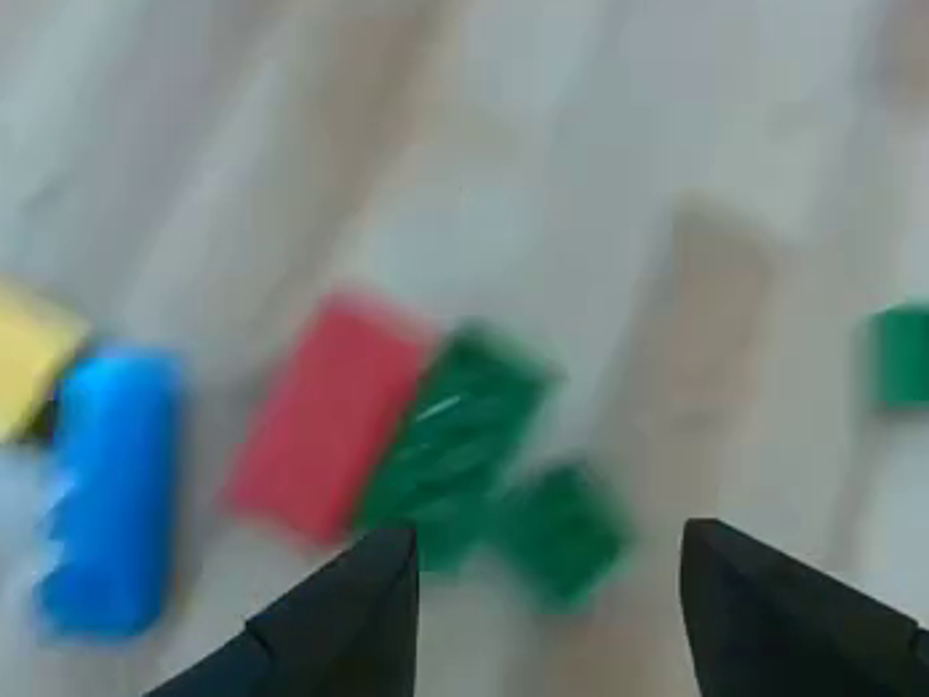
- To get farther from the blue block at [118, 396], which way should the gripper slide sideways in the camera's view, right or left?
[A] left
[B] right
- [B]
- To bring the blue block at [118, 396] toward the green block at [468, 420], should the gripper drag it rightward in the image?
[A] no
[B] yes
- [B]
